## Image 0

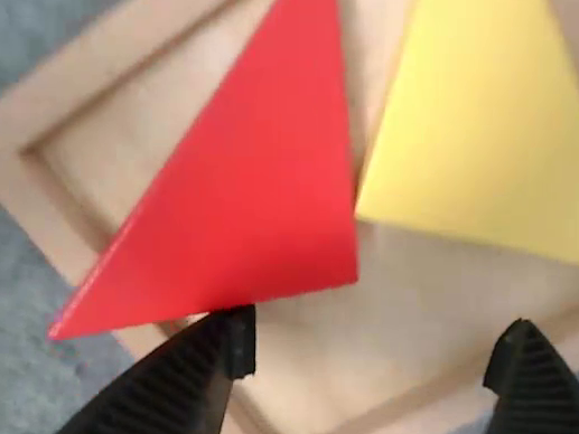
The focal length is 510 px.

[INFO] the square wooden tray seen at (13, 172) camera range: 4.6 inches
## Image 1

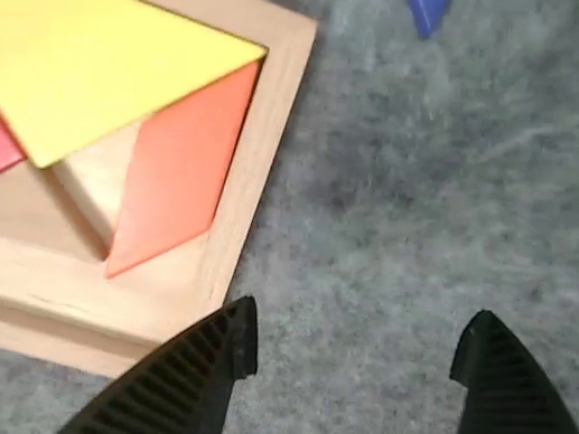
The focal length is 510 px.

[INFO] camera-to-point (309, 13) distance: 5.4 inches
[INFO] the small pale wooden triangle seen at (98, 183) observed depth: 5.8 inches
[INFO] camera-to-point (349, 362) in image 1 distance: 6.7 inches
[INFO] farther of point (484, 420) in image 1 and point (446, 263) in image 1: Point (446, 263) in image 1
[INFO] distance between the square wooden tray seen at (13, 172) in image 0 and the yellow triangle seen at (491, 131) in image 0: 4.2 inches
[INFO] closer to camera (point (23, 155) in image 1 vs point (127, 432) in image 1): Point (127, 432) in image 1
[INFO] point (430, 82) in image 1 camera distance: 5.6 inches
